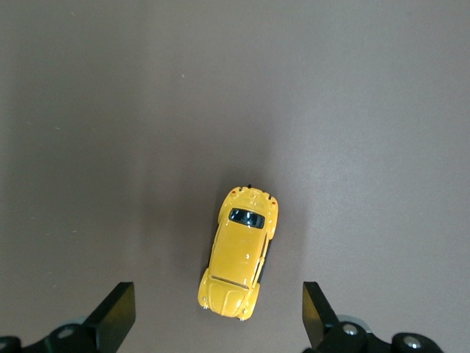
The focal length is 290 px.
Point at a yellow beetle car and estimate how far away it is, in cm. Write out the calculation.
Location: (229, 287)
Edge pixels: (222, 315), (256, 189)
Size in the image = √((256 − 222)² + (315 − 189)²) = 131 px
True size ≈ 10.3 cm
Distance from the camera = focal length × true size / size in the image = 290 × 10.3 / 131 = 22.8 cm
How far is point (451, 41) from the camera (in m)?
0.217
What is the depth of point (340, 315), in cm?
23.6
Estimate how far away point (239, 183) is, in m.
0.241
